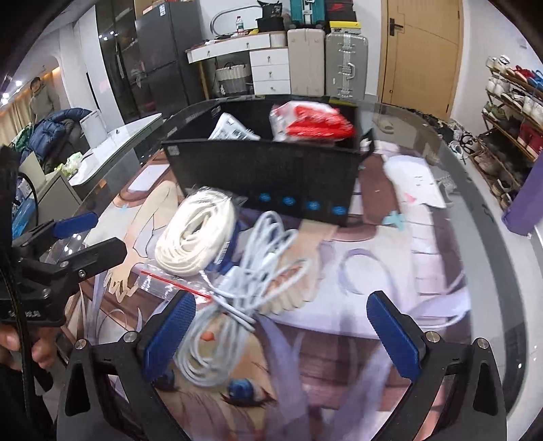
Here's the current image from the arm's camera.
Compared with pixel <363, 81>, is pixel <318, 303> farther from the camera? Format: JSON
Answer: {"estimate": false}
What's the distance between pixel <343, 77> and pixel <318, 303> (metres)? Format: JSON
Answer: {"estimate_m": 1.83}
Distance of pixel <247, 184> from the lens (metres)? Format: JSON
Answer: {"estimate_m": 0.17}
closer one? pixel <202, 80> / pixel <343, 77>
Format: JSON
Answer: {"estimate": "pixel <343, 77>"}
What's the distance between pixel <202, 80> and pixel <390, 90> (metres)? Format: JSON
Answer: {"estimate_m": 2.00}
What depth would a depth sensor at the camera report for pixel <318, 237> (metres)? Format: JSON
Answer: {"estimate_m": 0.17}
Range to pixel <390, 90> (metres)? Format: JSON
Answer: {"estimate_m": 1.59}
